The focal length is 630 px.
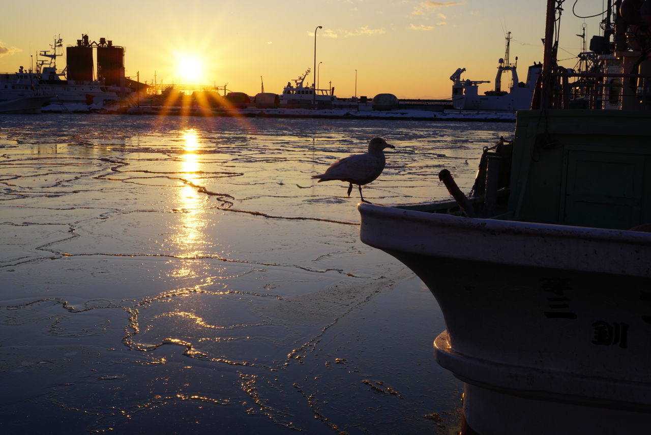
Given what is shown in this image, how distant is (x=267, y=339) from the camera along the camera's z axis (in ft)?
13.0

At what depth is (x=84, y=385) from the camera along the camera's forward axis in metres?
3.26

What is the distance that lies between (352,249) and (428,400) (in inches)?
120

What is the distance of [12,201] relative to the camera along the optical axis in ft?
27.6

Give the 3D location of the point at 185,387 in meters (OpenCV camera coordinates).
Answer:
(-0.72, 0.88, 3.26)

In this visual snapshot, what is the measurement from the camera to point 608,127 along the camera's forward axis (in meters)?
3.75

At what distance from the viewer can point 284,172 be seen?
12.4m

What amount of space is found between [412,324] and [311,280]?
1171 mm

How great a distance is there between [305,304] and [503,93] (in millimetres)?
75104

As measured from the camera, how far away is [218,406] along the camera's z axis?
3086 millimetres

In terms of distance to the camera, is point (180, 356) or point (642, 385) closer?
point (642, 385)

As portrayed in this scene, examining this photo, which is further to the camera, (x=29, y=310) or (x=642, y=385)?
(x=29, y=310)

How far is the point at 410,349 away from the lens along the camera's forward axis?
12.5ft

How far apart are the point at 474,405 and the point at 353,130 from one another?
3108 centimetres

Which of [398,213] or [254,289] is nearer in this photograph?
[398,213]

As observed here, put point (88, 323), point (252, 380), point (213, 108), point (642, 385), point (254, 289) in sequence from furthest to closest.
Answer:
1. point (213, 108)
2. point (254, 289)
3. point (88, 323)
4. point (252, 380)
5. point (642, 385)

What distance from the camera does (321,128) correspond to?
1416 inches

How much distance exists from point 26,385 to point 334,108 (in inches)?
2857

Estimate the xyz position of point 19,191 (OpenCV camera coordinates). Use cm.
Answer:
(-458, -39, 940)

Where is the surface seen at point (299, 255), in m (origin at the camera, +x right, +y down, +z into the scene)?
(-0.24, 0.36, 5.88)

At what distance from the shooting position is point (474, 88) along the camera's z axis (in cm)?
7344

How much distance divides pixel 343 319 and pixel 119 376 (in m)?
1.55

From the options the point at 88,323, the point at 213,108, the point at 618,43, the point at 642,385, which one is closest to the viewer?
the point at 642,385
